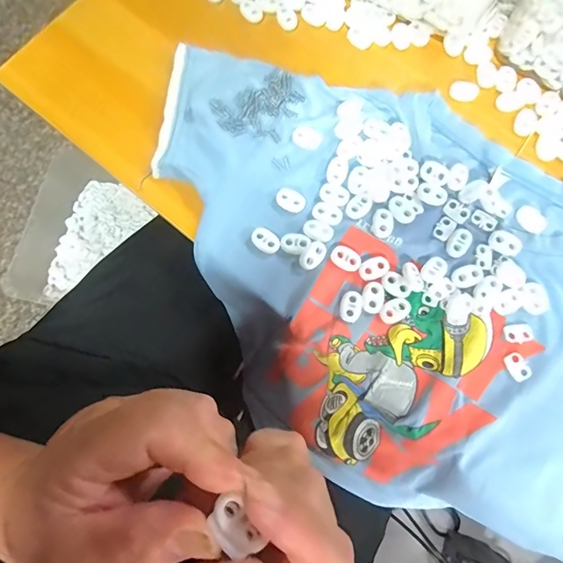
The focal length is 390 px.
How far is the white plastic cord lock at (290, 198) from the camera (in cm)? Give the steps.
Opposite edges: (277, 193), (304, 207)
True size ≈ 2.3 cm
Size in the image = √((304 − 277)² + (207 − 193)²) = 30 px
Depth = focal length × true size / size in the image = 390 × 2.3 / 30 = 29.9 cm
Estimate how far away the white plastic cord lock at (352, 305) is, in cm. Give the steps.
Opposite edges: (351, 290), (351, 323)
True size ≈ 2.3 cm
Size in the image = 323 − 290 = 33 px
Depth = focal length × true size / size in the image = 390 × 2.3 / 33 = 27.2 cm
